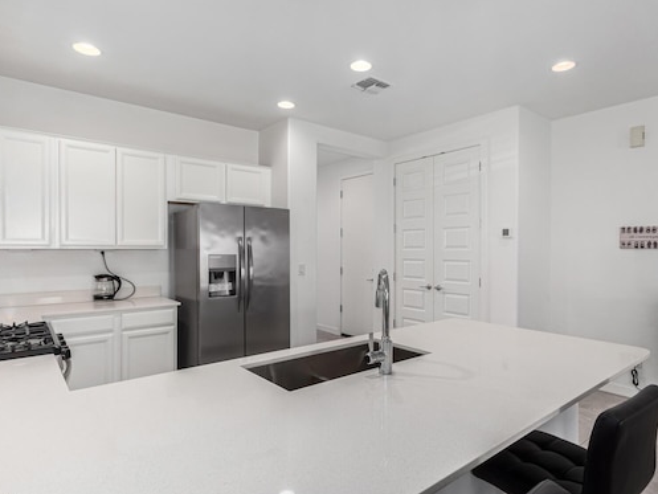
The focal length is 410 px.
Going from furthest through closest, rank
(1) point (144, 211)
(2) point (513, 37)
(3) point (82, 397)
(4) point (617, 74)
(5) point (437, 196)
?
1. (5) point (437, 196)
2. (1) point (144, 211)
3. (4) point (617, 74)
4. (2) point (513, 37)
5. (3) point (82, 397)

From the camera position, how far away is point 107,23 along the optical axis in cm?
244

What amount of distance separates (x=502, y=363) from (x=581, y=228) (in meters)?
2.86

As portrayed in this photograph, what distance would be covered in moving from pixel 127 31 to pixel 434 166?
10.1 ft

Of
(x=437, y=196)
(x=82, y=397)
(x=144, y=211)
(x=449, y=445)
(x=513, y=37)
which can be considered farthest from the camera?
(x=437, y=196)

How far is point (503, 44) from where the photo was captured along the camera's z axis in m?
2.56

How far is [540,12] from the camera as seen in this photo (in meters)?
2.19

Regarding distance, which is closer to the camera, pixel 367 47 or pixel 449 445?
pixel 449 445

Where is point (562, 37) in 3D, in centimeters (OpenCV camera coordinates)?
(143, -128, 245)

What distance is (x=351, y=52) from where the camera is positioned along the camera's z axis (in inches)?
107

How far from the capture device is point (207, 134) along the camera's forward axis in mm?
4309

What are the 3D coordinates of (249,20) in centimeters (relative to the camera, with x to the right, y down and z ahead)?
(-45, -129, 238)

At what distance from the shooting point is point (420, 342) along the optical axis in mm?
2030

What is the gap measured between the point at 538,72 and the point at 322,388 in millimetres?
2809

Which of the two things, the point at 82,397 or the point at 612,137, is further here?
the point at 612,137

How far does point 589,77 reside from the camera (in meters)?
3.01

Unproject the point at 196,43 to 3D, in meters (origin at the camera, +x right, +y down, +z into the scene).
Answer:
(-0.83, -1.29, 2.65)

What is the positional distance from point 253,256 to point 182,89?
4.86 feet

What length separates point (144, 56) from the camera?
112 inches

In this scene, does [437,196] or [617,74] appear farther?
[437,196]

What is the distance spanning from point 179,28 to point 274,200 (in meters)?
2.00

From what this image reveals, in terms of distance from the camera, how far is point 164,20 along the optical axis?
7.87ft

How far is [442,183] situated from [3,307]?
3993 millimetres
